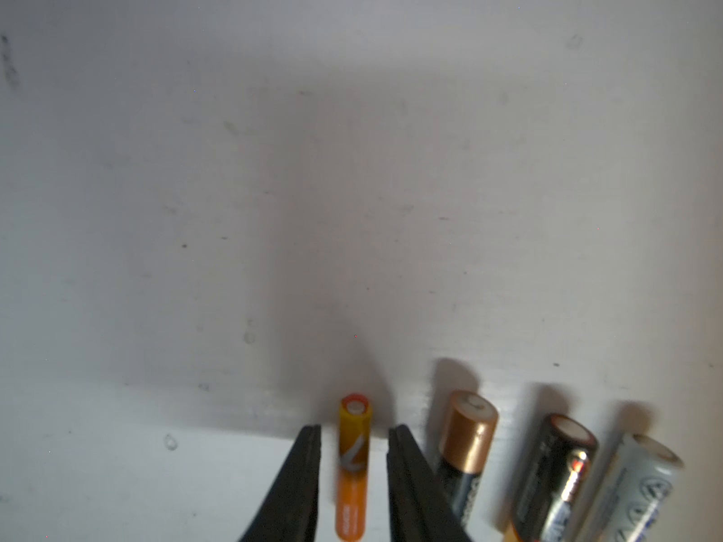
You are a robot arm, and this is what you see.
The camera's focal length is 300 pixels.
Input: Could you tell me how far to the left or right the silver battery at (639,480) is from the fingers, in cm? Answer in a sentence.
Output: To line the gripper up with the silver battery at (639,480), it needs to move 8.4 centimetres right.
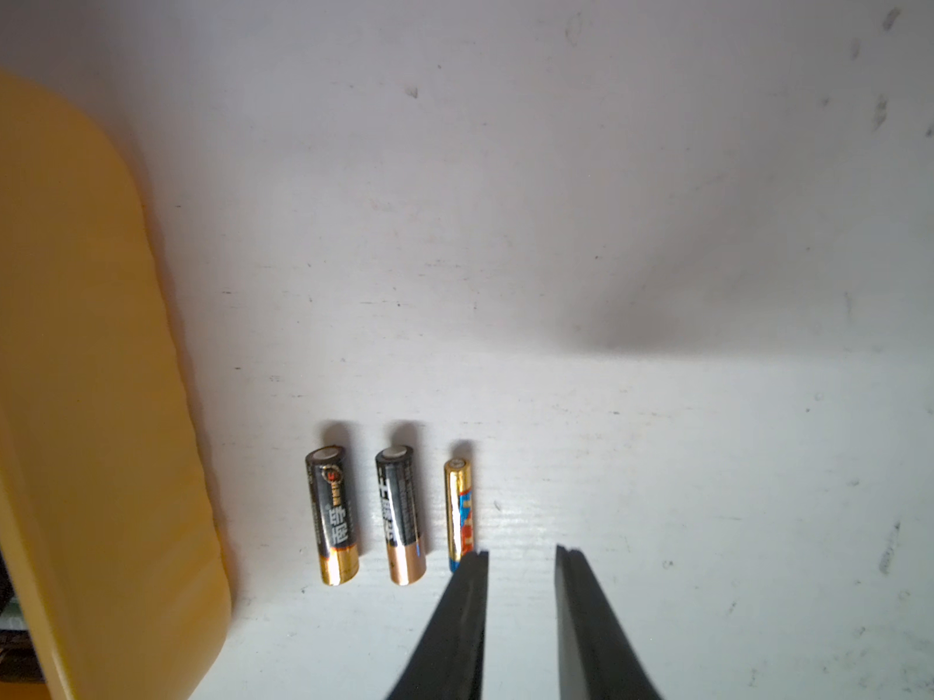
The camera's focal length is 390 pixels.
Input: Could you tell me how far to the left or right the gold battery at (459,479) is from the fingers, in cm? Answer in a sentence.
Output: To line the gripper up with the gold battery at (459,479), it needs to move 2.1 centimetres left.
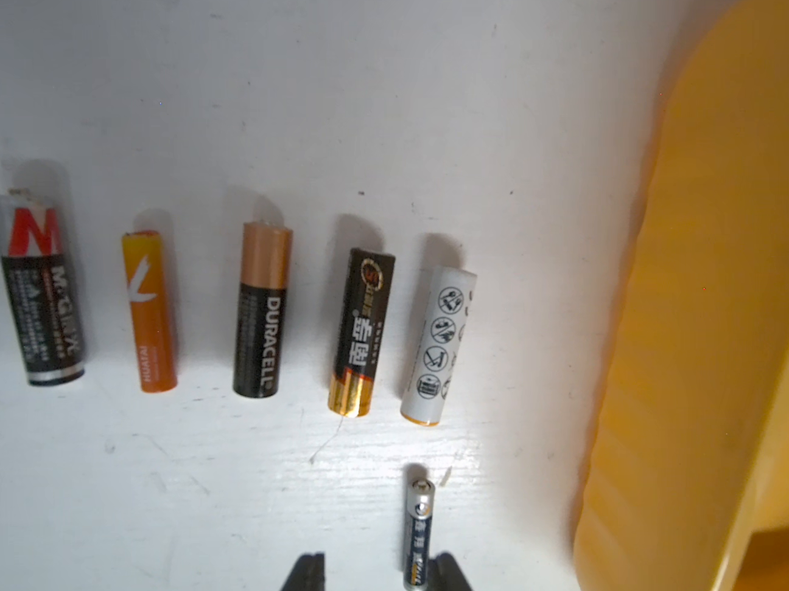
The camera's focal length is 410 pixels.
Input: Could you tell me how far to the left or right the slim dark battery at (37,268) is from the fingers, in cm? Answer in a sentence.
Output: To line the gripper up with the slim dark battery at (37,268), it needs to move 8.8 centimetres left.
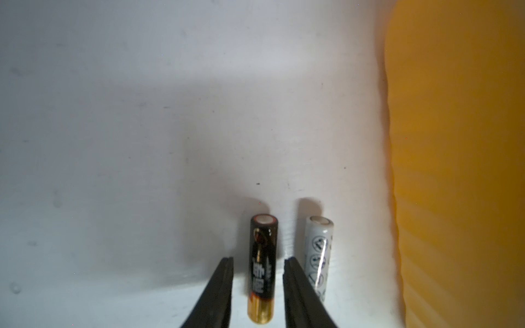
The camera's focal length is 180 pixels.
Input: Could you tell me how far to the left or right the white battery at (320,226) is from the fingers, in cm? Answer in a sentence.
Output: To line the gripper up with the white battery at (320,226), it needs to move 2.9 centimetres right.
